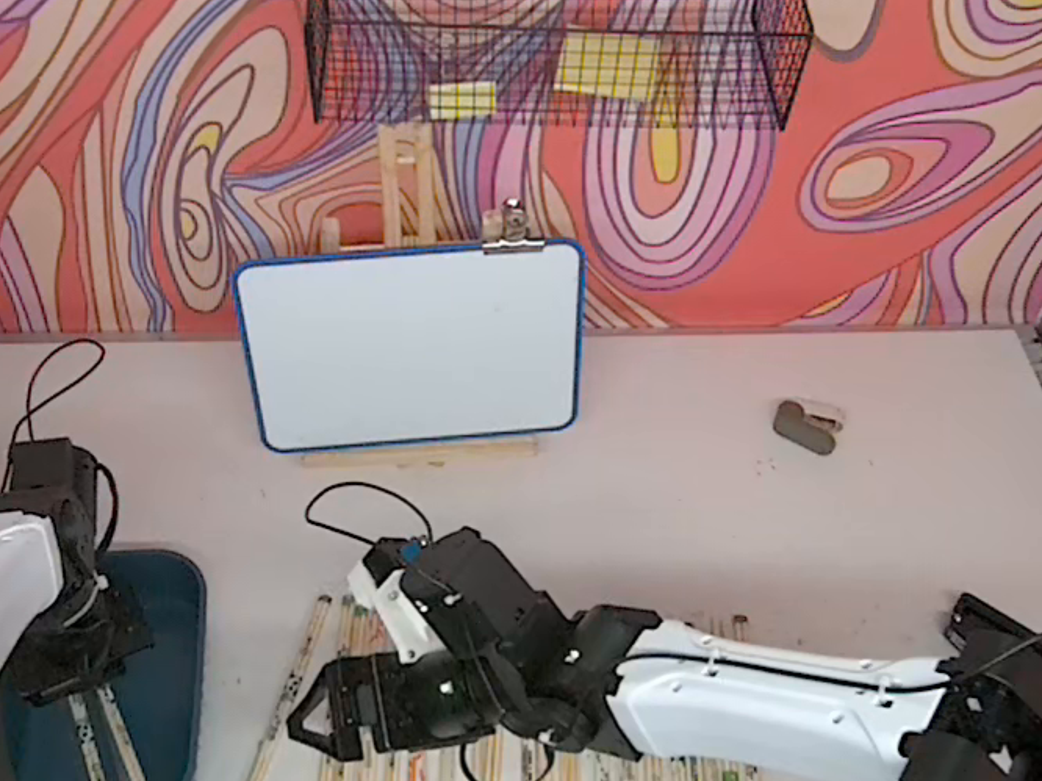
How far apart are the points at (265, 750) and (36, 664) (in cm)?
19.9
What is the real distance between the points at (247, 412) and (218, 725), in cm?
28.0
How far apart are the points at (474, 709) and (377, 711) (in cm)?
6.5
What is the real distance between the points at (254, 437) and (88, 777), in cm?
33.0
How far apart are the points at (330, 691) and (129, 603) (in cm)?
20.4
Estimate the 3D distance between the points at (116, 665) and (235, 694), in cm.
13.4
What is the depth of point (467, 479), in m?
1.097
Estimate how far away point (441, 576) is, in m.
0.682
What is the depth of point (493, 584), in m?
0.685
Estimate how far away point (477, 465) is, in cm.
110.9
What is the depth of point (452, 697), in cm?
73.8
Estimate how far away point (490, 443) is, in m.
1.091
